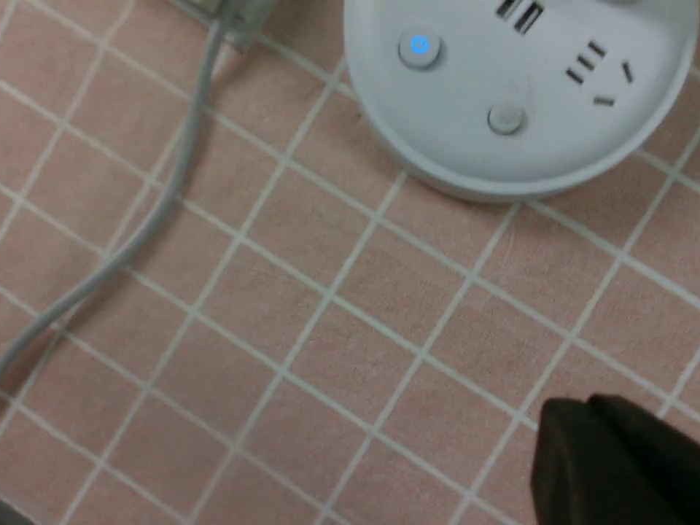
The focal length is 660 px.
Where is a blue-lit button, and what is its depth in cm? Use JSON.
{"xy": [419, 42], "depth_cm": 24.9}
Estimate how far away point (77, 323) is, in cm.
29.5
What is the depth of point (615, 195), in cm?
27.6
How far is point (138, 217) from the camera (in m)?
0.293
